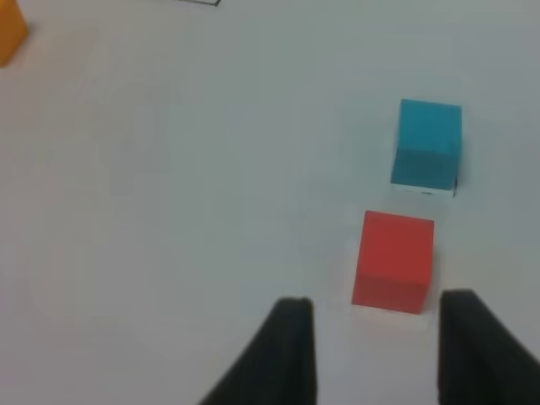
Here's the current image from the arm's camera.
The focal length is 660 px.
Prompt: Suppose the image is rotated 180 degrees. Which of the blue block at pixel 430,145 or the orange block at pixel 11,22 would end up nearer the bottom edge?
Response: The orange block.

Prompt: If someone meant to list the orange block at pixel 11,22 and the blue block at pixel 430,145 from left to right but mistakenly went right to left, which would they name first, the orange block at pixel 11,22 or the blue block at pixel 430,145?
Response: The blue block.

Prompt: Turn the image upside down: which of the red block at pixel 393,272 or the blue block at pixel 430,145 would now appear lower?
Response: The blue block.

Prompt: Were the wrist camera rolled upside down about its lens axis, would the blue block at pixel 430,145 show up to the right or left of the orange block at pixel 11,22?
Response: Left.

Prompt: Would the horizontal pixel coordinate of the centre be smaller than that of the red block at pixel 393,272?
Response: Yes.

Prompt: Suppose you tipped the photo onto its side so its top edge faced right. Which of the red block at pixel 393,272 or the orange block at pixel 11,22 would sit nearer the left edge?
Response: The red block.

